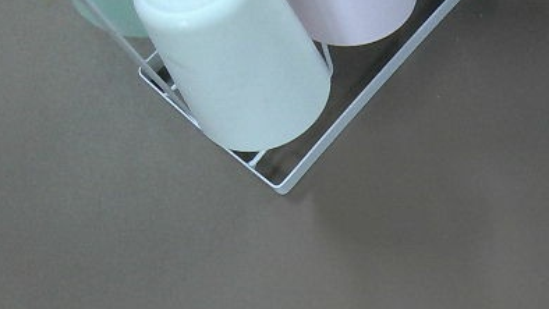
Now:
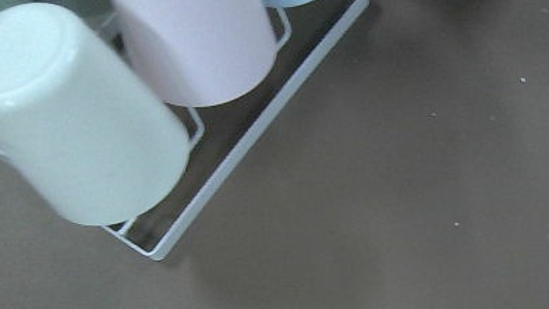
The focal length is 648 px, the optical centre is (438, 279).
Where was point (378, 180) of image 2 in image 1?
[495, 134]
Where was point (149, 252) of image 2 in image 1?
[276, 185]
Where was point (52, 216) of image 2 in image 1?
[186, 143]
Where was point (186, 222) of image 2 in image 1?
[309, 159]
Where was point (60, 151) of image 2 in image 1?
[224, 74]
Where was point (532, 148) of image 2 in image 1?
out of view
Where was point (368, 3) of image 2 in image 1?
out of view
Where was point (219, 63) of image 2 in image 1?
[368, 4]
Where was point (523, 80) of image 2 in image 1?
out of view
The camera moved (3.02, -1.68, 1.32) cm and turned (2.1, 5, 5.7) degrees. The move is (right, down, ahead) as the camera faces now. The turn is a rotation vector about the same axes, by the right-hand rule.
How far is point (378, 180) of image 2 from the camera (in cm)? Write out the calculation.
In image 1: (495, 134)
Lens distortion: small
With the camera's turn undone = (495, 134) rotated by (-2.1, -5, -5.7) degrees = (425, 157)
Shift in x = 425 − 378 = 47 px
Pixels from centre = 425 − 438 = -13 px
Depth = (focal length × move right − pixels from centre × move ahead) / shift = (648 × 3.02 − (-13) × 1.32) / 47 = (1956.96 − (-17.16)) / 47 = 1974.12 / 47 = 42.0 cm
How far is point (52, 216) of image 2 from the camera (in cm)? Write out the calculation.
In image 1: (186, 143)
Lens distortion: small
With the camera's turn undone = (186, 143) rotated by (-2.1, -5, -5.7) degrees = (109, 192)
Shift in x = 109 − 52 = 57 px
Pixels from centre = 109 − 438 = -329 px
Depth = (focal length × move right − pixels from centre × move ahead) / shift = (648 × 3.02 − (-329) × 1.32) / 57 = (1956.96 − (-434.28)) / 57 = 2391.24 / 57 = 42.0 cm
